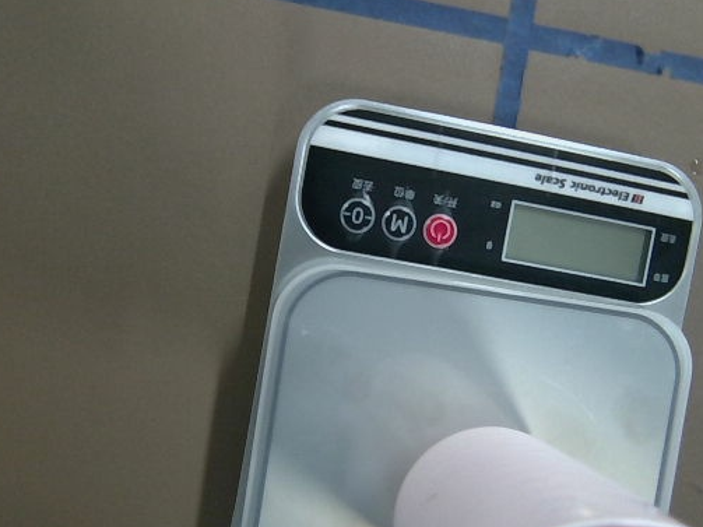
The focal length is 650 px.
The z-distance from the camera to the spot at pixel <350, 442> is 8.2 inches.
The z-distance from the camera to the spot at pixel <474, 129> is 8.9 inches.
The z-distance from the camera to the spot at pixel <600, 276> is 9.1 inches.
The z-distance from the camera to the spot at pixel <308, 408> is 8.2 inches.
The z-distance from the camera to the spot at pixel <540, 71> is 9.7 inches.
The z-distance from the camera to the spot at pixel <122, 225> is 9.2 inches.
